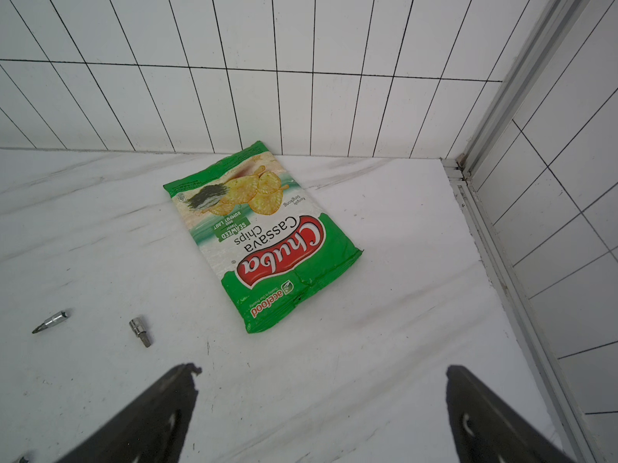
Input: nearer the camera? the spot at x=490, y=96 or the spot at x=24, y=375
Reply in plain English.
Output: Comparing the spot at x=490, y=96 and the spot at x=24, y=375, the smaller distance from the camera belongs to the spot at x=24, y=375.
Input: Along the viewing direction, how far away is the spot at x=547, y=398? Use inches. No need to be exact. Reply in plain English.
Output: Looking through the camera, the spot at x=547, y=398 is about 12 in away.
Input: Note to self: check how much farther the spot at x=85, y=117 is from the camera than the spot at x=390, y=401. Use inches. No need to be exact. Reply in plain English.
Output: Taking the spot at x=390, y=401 as the reference, the spot at x=85, y=117 is farther away by 7 in.
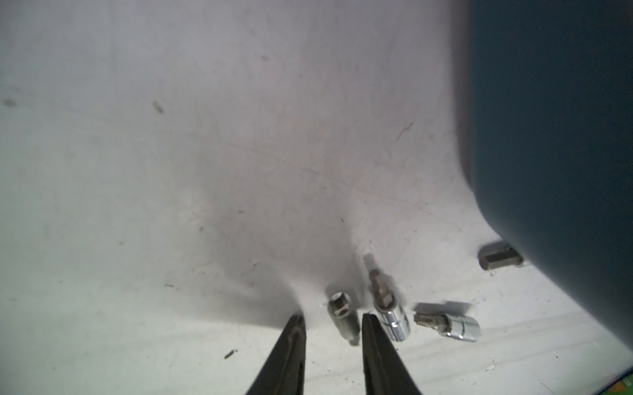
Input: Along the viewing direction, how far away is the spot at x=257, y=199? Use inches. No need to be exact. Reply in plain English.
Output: Looking through the camera, the spot at x=257, y=199 is about 3 in away.
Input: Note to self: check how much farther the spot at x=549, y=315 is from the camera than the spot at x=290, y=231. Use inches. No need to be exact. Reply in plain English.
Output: Taking the spot at x=290, y=231 as the reference, the spot at x=549, y=315 is farther away by 3 in.
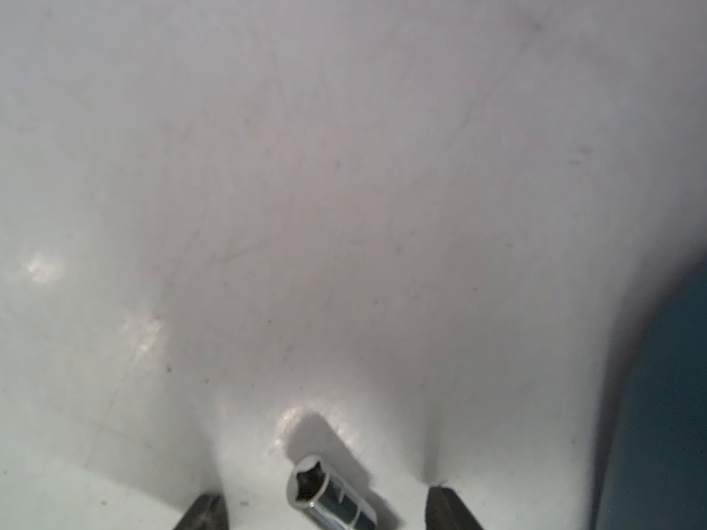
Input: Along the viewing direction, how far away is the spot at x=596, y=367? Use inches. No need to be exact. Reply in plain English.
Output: Looking through the camera, the spot at x=596, y=367 is about 4 in away.
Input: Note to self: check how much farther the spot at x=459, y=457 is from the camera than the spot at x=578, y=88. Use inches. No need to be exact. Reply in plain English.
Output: Taking the spot at x=578, y=88 as the reference, the spot at x=459, y=457 is farther away by 1 in.
